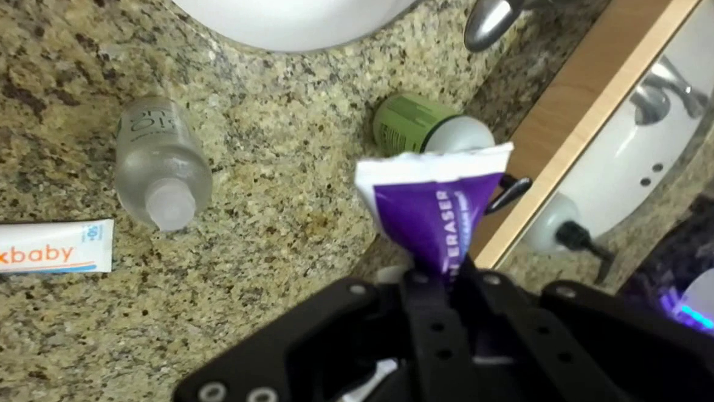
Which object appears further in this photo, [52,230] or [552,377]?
[52,230]

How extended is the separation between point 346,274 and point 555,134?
0.908ft

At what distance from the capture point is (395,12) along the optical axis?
0.432 metres

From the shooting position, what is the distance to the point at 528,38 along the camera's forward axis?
0.464 metres

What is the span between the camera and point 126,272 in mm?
414

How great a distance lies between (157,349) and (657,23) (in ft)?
1.784

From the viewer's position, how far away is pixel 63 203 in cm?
36.5

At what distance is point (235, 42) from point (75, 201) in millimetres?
187

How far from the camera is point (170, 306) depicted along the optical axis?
0.450 m

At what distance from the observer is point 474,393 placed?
0.075 meters

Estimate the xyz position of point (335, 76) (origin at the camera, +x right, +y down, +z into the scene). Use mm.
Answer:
(-21, -116, 420)

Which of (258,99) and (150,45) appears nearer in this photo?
(150,45)

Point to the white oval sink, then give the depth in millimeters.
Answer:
(297, 13), 396 millimeters

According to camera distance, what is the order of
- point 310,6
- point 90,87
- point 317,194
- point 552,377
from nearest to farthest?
1. point 552,377
2. point 90,87
3. point 310,6
4. point 317,194

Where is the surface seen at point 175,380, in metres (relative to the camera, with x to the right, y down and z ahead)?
(-0.203, 0.201, 0.492)

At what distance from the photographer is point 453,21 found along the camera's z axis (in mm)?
442

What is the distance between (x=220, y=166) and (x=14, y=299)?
8.19 inches

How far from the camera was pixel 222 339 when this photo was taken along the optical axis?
49.7cm
